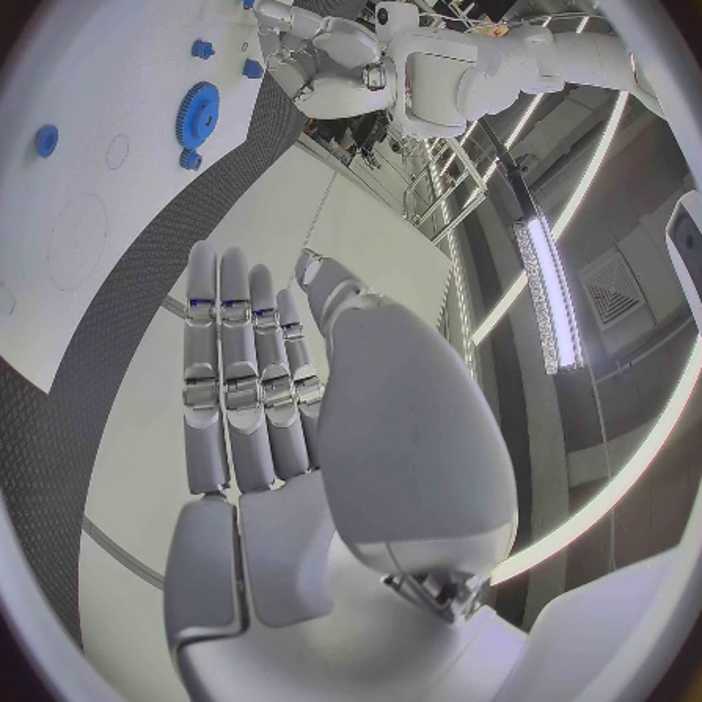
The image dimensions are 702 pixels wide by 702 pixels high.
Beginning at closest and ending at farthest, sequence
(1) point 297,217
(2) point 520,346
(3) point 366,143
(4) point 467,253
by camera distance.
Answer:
(1) point 297,217 < (3) point 366,143 < (2) point 520,346 < (4) point 467,253

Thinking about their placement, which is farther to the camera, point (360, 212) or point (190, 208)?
point (360, 212)

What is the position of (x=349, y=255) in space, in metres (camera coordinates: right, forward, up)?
(-0.009, 1.264, 0.474)

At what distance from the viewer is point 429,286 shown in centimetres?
128.9

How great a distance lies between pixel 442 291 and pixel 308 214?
948mm

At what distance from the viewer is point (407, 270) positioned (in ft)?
4.17

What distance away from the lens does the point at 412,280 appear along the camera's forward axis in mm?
1282

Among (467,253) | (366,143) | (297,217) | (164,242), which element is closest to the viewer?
(164,242)

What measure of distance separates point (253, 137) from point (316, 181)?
0.99 m

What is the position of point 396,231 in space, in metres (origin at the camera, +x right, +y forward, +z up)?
(0.286, 1.229, 0.595)

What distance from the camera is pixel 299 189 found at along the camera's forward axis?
1.13 m

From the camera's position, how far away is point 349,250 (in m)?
1.26

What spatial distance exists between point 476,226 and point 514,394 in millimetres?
2019

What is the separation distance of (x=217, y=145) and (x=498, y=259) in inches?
121.52

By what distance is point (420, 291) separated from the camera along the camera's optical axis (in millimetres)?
1295

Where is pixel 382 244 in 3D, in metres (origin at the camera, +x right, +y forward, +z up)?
(0.196, 1.245, 0.529)

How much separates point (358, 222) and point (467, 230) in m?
2.47

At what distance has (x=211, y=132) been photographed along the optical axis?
0.16m

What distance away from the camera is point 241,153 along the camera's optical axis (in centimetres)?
29.6

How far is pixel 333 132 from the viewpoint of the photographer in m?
1.45

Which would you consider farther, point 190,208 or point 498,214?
point 498,214

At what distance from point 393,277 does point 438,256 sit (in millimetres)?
325

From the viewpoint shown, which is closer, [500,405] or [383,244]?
[383,244]
